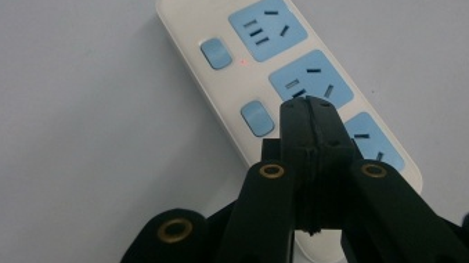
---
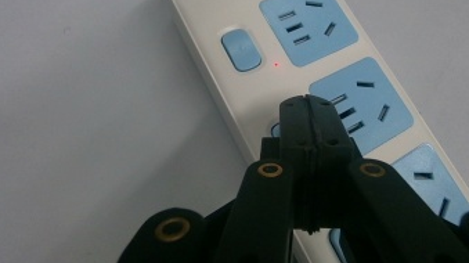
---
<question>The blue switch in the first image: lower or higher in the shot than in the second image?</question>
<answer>lower</answer>
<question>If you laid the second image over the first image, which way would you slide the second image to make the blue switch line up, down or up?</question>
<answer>down</answer>
